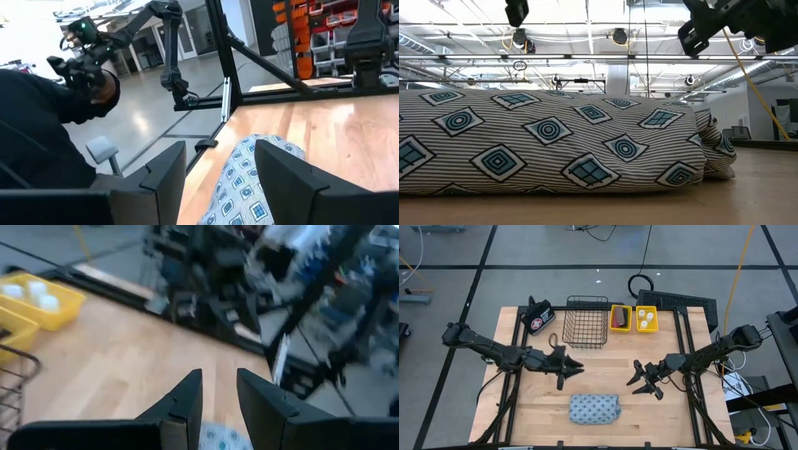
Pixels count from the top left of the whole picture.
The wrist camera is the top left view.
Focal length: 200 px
### vertical distance from gripper axis to the pouch at (x=250, y=181) (tool frame)?
A. 13.3 centimetres down B. 13.3 centimetres up
A

### Is the pouch at (x=250, y=181) leftwards compared to the claw?
A. Yes B. No
B

### Could you estimate how far the pouch at (x=250, y=181) is from the camera?
A. 61.3 centimetres B. 28.4 centimetres C. 132.3 centimetres
B

